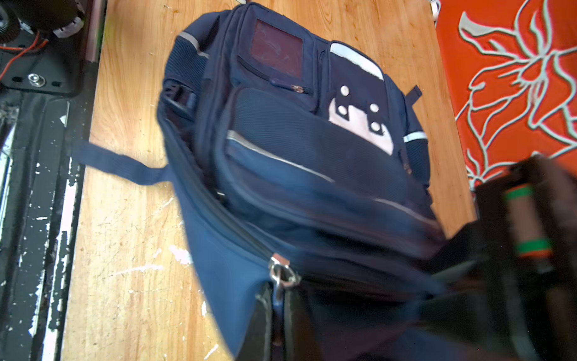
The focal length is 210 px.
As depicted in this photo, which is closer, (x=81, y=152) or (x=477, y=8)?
(x=81, y=152)

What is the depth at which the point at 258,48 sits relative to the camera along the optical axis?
24.0 centimetres

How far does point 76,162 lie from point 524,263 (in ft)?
1.252

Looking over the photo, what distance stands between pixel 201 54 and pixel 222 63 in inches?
0.90

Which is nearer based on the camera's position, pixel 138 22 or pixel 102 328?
pixel 102 328

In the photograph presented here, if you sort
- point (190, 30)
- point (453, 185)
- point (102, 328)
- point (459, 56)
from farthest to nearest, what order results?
point (459, 56), point (453, 185), point (102, 328), point (190, 30)

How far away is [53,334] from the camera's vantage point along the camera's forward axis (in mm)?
214

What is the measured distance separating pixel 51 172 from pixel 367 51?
1.850 ft

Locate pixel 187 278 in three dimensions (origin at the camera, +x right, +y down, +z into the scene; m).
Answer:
(-0.129, 0.115, 0.267)

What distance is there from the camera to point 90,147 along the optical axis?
0.804 feet

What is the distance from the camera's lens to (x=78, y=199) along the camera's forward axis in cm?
23.8

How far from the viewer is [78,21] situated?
0.251 m

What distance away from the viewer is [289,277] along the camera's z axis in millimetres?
83

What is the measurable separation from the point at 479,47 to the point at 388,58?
0.227m

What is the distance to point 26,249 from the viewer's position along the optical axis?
21.4 cm

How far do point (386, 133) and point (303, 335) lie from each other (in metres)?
0.264

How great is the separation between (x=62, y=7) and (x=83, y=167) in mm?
182

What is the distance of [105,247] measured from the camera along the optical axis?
0.786 feet

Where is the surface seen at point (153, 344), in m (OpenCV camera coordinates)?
(-0.156, 0.176, 0.244)

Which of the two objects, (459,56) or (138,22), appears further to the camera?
(459,56)

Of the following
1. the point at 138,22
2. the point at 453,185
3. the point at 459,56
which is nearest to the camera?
the point at 138,22

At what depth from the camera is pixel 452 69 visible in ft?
1.847

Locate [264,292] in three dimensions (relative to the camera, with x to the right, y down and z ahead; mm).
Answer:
(-10, 41, 85)
